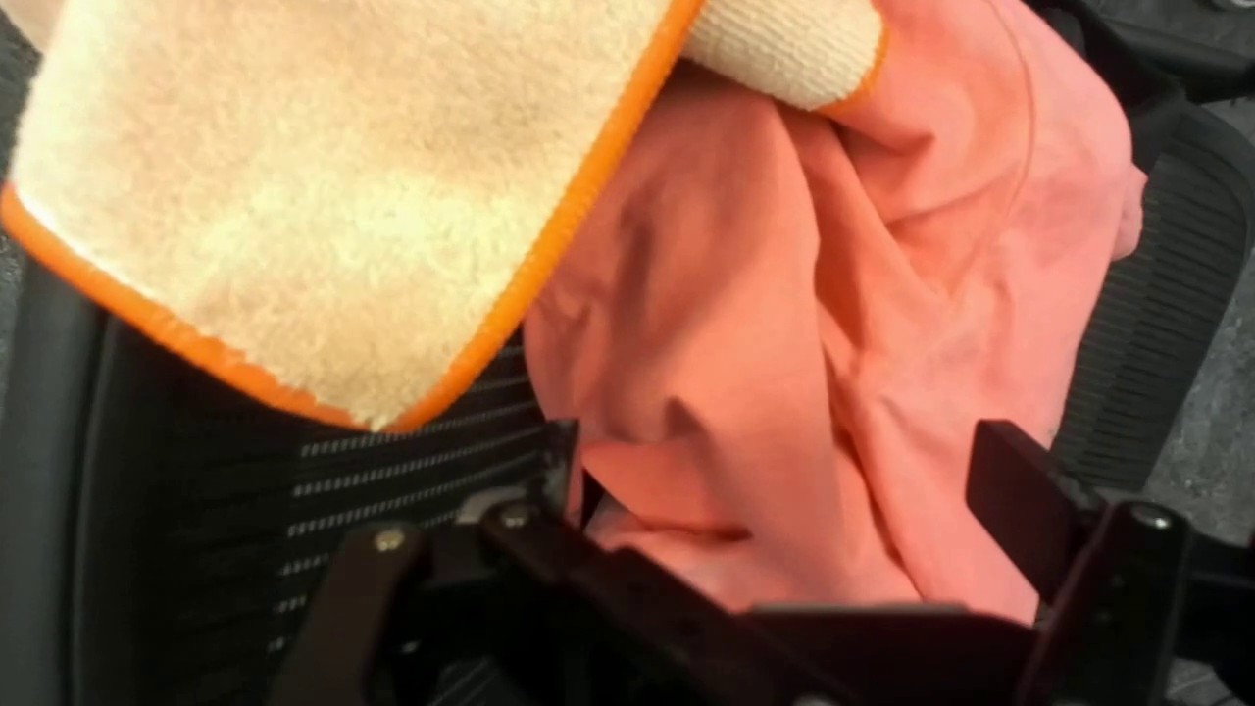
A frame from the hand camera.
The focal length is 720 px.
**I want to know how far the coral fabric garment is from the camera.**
6.6 inches

